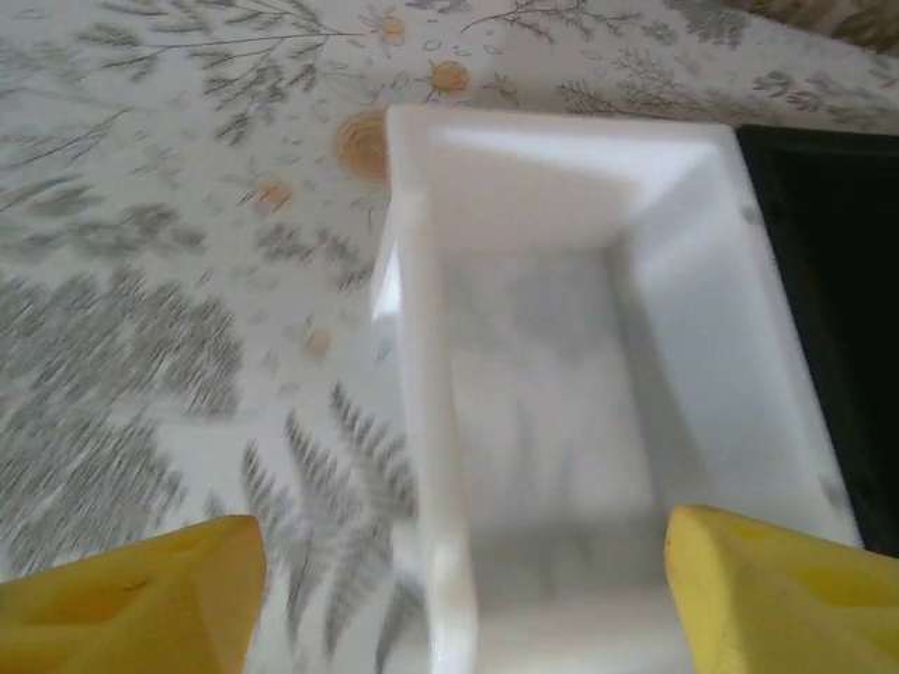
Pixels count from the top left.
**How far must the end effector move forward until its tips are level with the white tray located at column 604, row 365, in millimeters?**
137 mm

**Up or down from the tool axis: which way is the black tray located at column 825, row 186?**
Up

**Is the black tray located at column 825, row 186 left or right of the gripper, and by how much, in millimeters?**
Right 142 mm

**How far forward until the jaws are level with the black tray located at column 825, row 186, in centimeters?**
15 cm

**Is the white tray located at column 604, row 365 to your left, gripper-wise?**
No

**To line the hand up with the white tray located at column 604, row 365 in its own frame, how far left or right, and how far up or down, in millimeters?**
Right 62 mm and down 42 mm

